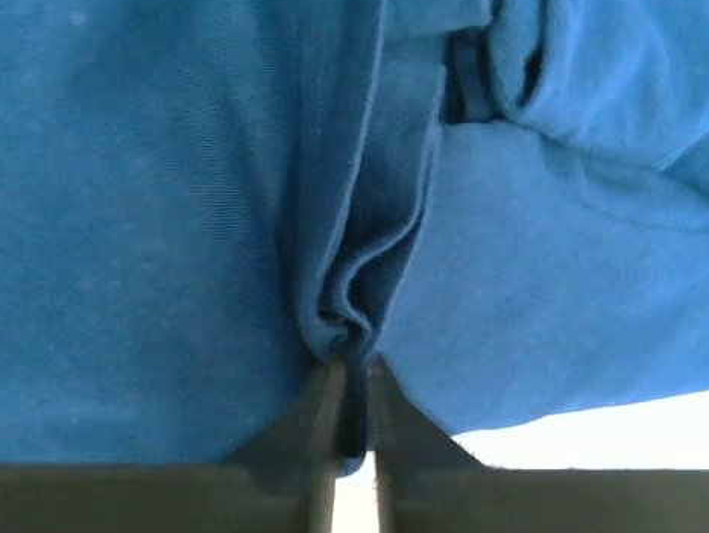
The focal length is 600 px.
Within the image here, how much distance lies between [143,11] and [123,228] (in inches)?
1.86

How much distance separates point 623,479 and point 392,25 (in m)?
0.130

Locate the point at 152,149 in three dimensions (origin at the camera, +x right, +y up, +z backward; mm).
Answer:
(-45, 26, -134)

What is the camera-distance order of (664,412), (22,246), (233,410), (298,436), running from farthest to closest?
(664,412)
(233,410)
(22,246)
(298,436)

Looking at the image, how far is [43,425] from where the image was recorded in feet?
0.461

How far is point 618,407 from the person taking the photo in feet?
0.748

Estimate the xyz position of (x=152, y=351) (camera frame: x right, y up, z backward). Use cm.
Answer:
(-4.9, -2.1, -14.4)

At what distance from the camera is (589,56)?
6.34 inches

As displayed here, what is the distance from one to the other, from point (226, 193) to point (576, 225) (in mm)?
106

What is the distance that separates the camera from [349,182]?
5.27 inches

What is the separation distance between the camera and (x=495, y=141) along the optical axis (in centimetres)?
16.2

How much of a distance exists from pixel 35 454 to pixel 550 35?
16.5 centimetres

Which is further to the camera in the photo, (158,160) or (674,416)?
(674,416)

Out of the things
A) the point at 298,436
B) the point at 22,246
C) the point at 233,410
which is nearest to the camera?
the point at 298,436

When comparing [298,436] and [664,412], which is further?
[664,412]

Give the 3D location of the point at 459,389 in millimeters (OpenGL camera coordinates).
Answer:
(33, -38, -185)

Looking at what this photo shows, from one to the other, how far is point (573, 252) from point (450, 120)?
2.38 inches

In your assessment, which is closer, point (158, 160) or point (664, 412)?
point (158, 160)

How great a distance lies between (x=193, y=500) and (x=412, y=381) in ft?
0.483

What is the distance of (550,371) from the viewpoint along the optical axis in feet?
0.650

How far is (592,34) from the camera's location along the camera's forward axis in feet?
0.530

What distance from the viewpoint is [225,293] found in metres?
0.145

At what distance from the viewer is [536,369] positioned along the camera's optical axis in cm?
19.5
